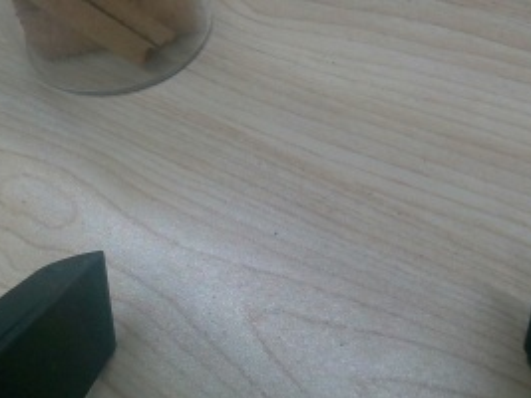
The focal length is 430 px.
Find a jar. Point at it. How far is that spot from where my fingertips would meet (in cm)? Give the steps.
Where the fingertips would meet: at (314, 264), depth ≈ 11.2 cm
Jar: at (106, 46), depth ≈ 14.6 cm
Ahead = object depth - fingertip depth = 14.6 - 11.2 = 3.4 cm
Right of the fingertips ≈ -6.8 cm
Down from the fingertips ≈ -7.2 cm
Distance = √(ahead² + right² + down²) = √(3.4² + (-6.8)² + (-7.2)²) = 10.5 cm
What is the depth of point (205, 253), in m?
0.127
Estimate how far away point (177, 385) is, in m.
0.110
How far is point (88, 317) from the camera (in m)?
0.080
